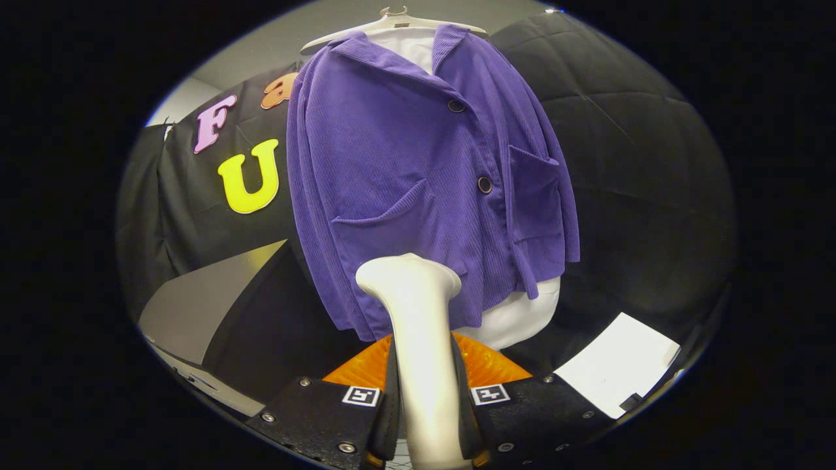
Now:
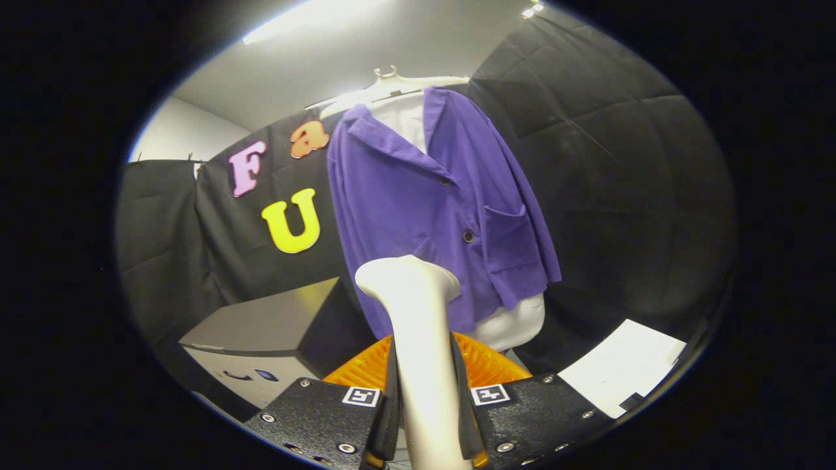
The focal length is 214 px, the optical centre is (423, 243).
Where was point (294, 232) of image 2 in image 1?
[250, 189]
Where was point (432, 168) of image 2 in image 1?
[440, 87]
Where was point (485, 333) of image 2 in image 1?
[490, 328]
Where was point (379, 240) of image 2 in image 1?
[345, 180]
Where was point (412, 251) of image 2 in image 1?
[396, 199]
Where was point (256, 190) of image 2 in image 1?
[216, 144]
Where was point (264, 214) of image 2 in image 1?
[220, 169]
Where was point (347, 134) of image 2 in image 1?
[329, 52]
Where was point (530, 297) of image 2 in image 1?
[547, 281]
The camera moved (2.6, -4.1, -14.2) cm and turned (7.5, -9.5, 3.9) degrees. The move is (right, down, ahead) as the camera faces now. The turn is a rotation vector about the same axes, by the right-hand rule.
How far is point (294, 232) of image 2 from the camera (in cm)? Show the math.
Match in image 1: (250, 189)
Lens distortion: too large to triangulate
Depth by eye ≈ 90.3 cm
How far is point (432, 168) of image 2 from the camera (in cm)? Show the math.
Match in image 1: (440, 87)
Lens distortion: too large to triangulate
Depth by eye ≈ 34.9 cm
